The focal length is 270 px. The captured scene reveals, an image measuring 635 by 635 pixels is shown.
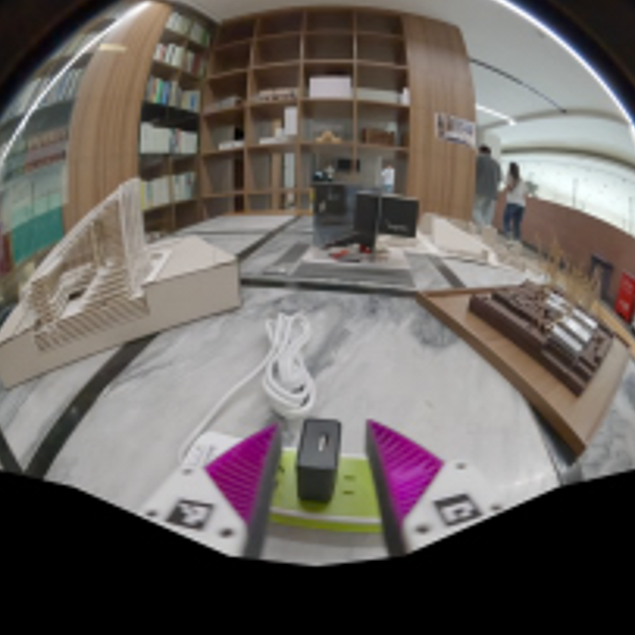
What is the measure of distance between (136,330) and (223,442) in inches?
11.30

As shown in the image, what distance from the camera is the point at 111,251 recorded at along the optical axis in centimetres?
31.2

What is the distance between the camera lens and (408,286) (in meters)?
0.584

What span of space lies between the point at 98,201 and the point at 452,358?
208.3 centimetres

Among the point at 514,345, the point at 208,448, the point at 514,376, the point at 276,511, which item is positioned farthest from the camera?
the point at 514,345

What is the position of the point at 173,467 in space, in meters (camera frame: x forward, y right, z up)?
(0.198, -0.133, -0.139)

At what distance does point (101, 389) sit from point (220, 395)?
180 mm

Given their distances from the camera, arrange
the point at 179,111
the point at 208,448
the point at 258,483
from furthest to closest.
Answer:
the point at 179,111 > the point at 208,448 > the point at 258,483

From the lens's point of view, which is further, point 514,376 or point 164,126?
point 164,126

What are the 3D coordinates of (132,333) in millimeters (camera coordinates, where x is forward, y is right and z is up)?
(369, -298, -25)

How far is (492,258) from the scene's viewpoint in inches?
36.41

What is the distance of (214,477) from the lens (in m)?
0.094

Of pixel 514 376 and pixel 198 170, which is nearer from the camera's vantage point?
pixel 514 376

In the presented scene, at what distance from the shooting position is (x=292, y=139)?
7.482ft

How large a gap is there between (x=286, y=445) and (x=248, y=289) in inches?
15.25

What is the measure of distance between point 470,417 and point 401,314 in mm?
247

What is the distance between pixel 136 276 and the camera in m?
0.358

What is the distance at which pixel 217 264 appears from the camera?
1.400ft

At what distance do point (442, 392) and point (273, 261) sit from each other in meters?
0.564

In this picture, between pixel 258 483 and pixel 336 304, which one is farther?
pixel 336 304

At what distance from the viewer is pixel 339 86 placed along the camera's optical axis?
2.056m

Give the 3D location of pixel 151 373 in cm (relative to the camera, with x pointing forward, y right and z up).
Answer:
(31.2, -22.1, -7.5)

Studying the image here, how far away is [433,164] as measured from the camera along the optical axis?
7.379 ft
